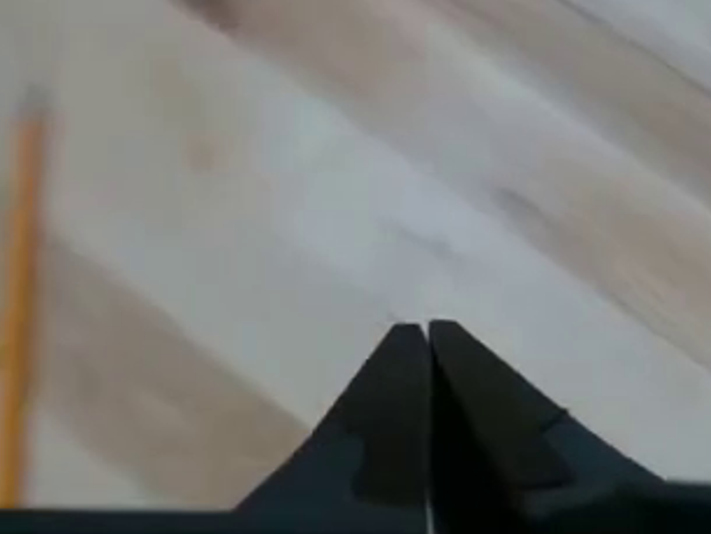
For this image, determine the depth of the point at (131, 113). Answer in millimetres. Around 250 millimetres.
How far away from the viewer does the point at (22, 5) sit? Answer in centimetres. I'd say 25.4 centimetres.
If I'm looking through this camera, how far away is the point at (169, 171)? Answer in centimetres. About 24.8 centimetres from the camera.
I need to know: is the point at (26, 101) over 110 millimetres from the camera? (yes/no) yes
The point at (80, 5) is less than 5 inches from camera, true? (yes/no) no
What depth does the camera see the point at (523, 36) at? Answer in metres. Looks like 0.251 metres.
